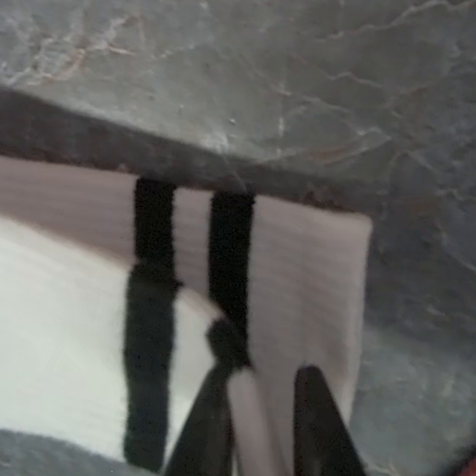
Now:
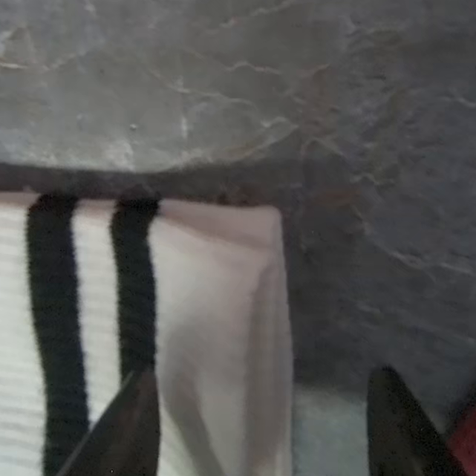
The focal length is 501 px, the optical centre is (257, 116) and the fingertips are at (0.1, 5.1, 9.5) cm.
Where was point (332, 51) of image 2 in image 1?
[434, 72]
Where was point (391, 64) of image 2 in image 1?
out of view
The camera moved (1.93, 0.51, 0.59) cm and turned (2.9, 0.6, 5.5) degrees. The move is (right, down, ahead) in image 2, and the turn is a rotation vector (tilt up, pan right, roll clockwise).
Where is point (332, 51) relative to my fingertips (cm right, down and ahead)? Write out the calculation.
Match in image 1: (434, 72)
Lens distortion: small
Corrected for the turn = (434, 72) rotated by (-2.9, -0.6, -5.5) degrees = (424, 81)
Disparity in x = 424 - 332 = 92 px
Pixels from centre = 424 - 257 = 167 px
Depth = (focal length * move right - pixels from centre * move ahead) / disparity = (501 * 1.93 - 167 * 0.59) / 92 = (966.93 - 98.53) / 92 = 868.4 / 92 = 9.4 cm
Right of the camera = (x - centre x) * depth / focal length = (332 - 257) * 9.4 / 501 = 1.4 cm
Down from the camera = (y - centre y) * depth / focal length = (51 - 116) * 9.4 / 501 = -1.2 cm
From the fingertips = (right, down, depth) - fingertips = (1.4, -1.2, 9.4) - (0.1, 5.1, 9.5) = (1.3, -6.3, -0.1) cm
Would closing now pinch that exact spot? no
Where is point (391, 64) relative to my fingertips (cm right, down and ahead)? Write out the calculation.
Match in image 1: out of view, so can't triangulate
Estimated depth ~ 9.3 cm
Right of the camera = (x - centre x) * depth / focal length = (391 - 257) * 9.3 / 501 = 2.5 cm
Down from the camera = (y - centre y) * depth / focal length = (64 - 116) * 9.3 / 501 = -1.0 cm
From the fingertips = (right, down, depth) - fingertips = (2.5, -1.0, 9.3) - (0.1, 5.1, 9.5) = (2.4, -6.1, -0.2) cm
Would closing now pinch that exact spot? no
